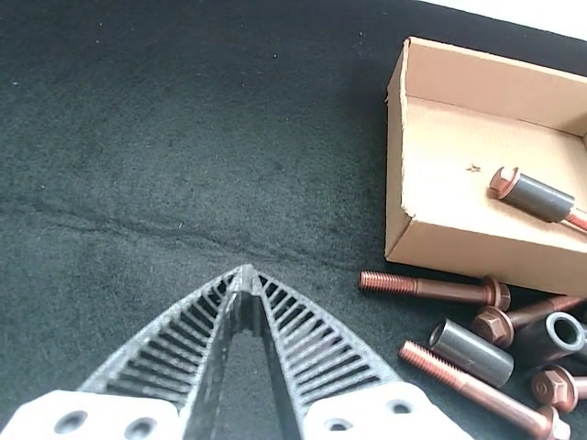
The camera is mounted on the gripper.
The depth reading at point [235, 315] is 11.7 cm.
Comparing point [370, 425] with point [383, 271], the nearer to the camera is point [370, 425].
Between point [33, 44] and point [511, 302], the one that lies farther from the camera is point [33, 44].
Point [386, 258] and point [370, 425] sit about 15.1 cm from each other.
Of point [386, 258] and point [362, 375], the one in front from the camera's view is point [362, 375].
